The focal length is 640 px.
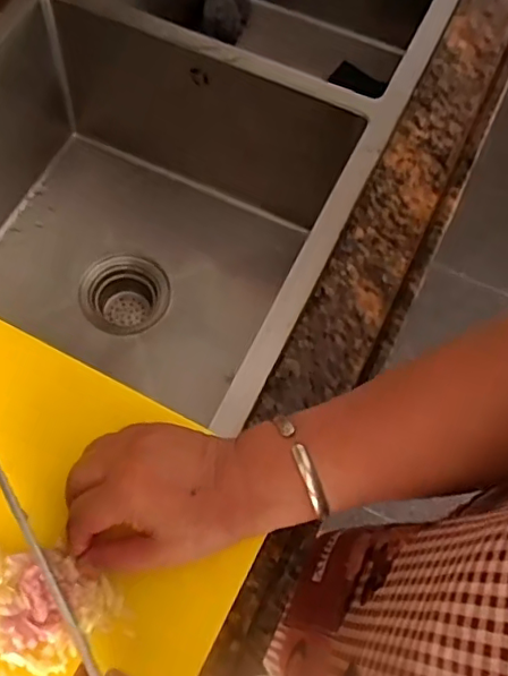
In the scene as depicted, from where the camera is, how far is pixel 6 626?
402 millimetres

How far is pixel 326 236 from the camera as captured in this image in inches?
23.50

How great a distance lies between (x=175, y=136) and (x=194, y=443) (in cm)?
49.4

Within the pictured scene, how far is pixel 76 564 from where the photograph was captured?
0.420 metres

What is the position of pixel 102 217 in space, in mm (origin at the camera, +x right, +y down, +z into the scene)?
(-201, -155, 822)

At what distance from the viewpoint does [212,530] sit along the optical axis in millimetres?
389

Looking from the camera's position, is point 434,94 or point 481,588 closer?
point 481,588

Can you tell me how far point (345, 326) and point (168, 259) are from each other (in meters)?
0.325

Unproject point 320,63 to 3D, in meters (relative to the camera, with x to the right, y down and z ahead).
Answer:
(0.096, -0.419, 1.010)

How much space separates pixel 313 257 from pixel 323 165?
0.204 m

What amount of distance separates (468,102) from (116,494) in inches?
21.03

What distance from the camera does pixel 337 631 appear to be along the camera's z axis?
1.351 feet

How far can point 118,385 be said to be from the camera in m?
0.488

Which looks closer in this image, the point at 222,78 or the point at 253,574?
the point at 253,574

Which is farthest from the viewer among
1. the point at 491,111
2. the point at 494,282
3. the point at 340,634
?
the point at 494,282

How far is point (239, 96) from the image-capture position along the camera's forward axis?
0.707 meters

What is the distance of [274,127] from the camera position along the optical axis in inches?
28.61

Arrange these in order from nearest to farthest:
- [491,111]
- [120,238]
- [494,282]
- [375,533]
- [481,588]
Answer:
[481,588] → [375,533] → [491,111] → [120,238] → [494,282]

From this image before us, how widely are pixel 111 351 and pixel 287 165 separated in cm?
30.6

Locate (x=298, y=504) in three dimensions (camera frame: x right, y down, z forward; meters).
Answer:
(0.026, 0.106, 0.399)

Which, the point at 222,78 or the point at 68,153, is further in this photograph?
the point at 68,153

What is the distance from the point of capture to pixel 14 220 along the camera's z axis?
80.4cm

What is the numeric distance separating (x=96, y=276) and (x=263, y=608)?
1.554 ft
